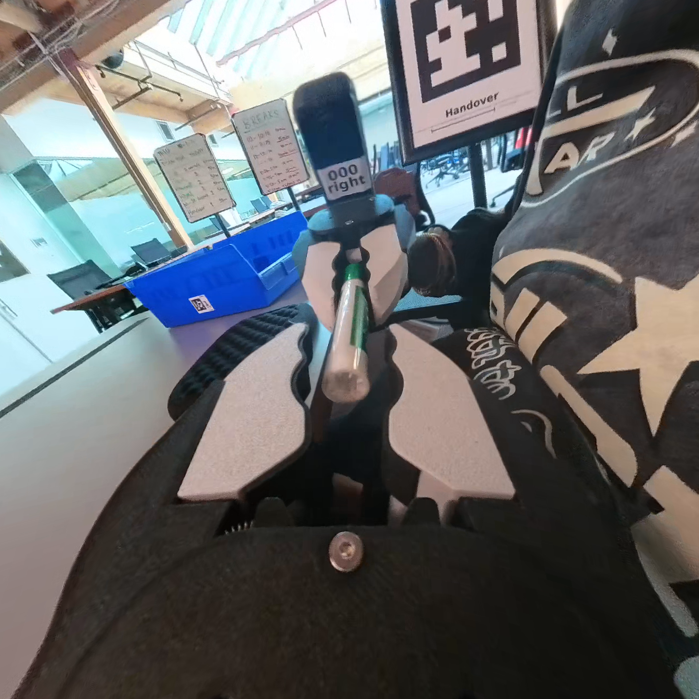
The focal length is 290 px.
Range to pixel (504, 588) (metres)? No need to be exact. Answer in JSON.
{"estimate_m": 0.05}

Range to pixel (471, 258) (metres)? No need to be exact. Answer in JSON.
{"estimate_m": 0.29}

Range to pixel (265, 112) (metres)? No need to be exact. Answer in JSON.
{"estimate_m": 1.27}

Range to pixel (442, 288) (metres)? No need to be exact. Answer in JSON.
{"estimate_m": 0.30}

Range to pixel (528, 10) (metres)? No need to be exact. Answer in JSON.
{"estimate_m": 0.44}

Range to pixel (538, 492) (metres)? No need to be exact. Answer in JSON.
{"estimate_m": 0.06}

